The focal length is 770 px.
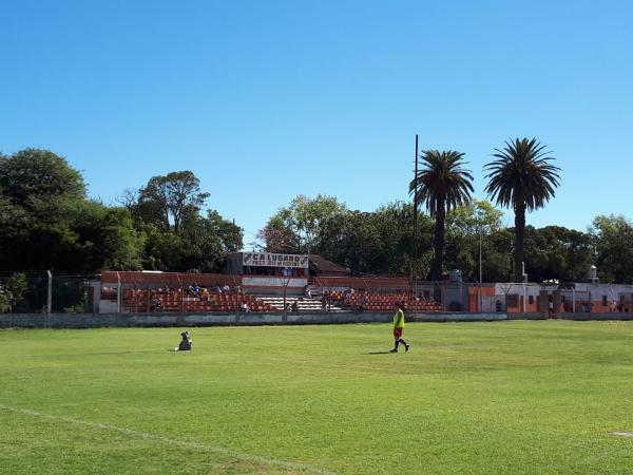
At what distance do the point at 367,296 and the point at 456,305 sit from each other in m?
10.9

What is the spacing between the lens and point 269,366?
819 inches

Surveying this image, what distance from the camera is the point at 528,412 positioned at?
12.7 metres

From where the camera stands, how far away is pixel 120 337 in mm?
33875

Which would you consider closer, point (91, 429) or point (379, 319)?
point (91, 429)

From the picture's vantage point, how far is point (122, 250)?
56.4 m

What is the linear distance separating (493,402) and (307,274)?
5310 centimetres

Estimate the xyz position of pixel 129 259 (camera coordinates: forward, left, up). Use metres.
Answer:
(57.84, 14.11, -1.63)

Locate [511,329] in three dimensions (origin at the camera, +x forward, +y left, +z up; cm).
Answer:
(4700, -1192, -565)

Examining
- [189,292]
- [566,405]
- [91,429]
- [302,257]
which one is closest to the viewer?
[91,429]

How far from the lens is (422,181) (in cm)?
7856

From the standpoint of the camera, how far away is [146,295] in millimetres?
45906

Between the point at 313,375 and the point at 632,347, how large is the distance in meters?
17.2

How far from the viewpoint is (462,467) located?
28.2 feet

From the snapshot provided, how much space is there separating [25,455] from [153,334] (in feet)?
93.0

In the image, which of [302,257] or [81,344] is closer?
[81,344]

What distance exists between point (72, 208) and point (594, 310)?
166 feet

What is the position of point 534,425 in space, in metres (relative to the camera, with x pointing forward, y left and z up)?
(11.35, -3.22, -2.79)

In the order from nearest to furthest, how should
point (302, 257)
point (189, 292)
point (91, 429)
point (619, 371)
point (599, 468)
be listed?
point (599, 468) < point (91, 429) < point (619, 371) < point (189, 292) < point (302, 257)

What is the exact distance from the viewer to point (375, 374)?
19000mm

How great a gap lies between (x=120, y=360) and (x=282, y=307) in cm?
3440

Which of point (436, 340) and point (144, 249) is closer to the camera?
point (436, 340)

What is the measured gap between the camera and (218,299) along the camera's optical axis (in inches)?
1971
